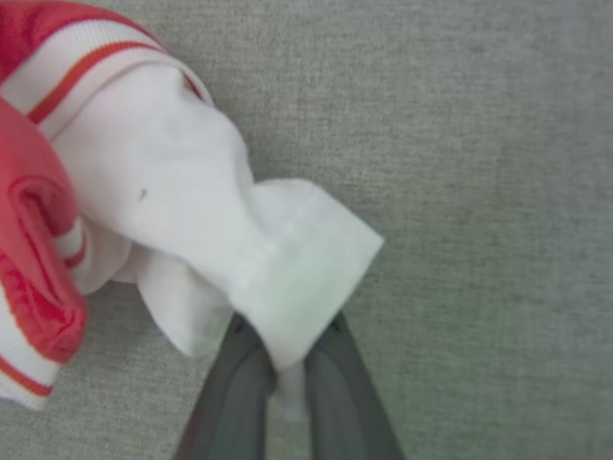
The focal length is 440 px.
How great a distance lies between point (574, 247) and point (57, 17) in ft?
0.471

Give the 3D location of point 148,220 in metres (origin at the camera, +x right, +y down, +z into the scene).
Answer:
(-0.032, -0.002, 0.087)

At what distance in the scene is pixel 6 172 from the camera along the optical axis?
77mm

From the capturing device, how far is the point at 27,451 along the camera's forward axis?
0.434 feet

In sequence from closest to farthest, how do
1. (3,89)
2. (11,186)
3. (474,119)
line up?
(11,186) → (3,89) → (474,119)

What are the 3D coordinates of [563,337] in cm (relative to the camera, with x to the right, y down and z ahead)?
(6.8, 2.8, 11.7)

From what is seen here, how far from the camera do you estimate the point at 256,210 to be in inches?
3.30

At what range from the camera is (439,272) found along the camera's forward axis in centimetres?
12.1

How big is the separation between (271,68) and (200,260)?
74mm

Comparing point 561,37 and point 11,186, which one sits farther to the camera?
point 561,37

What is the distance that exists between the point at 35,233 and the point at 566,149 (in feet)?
0.431

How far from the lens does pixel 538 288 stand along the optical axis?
0.119m

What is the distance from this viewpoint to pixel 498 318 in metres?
0.119

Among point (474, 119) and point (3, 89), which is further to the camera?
point (474, 119)

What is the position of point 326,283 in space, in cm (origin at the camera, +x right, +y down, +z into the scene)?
(0.4, 1.0, 8.3)

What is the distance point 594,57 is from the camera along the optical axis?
12.3cm

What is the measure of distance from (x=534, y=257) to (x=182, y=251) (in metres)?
0.093

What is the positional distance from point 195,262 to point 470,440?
0.297ft

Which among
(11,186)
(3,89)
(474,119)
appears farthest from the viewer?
(474,119)

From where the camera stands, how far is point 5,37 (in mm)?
97

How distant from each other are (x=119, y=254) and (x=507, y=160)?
105 millimetres

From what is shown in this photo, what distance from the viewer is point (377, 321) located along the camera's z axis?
4.79 inches
